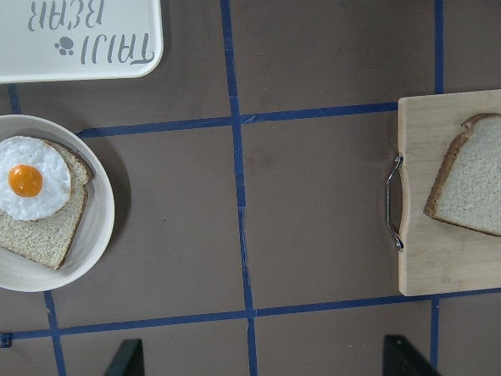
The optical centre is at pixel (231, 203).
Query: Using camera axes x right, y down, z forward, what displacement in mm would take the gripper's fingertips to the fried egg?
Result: [-230, -83, 265]
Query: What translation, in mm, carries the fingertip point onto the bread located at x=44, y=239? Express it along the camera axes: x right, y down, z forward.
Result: [-225, -17, 289]
